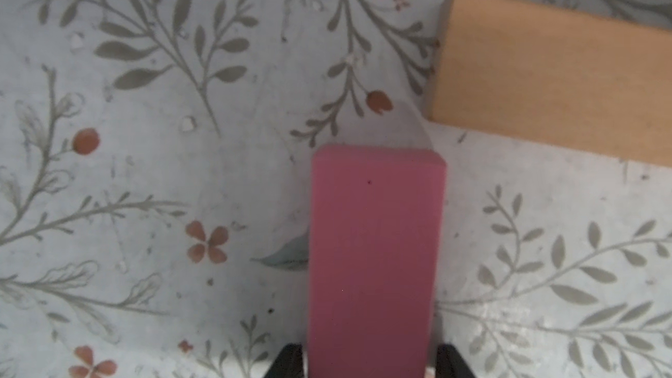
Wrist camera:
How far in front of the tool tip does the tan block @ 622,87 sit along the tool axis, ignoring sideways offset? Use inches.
0.2 in
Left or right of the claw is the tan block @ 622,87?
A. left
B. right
B
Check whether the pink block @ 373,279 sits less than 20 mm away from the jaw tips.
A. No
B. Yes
A
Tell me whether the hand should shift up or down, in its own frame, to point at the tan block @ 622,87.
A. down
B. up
B
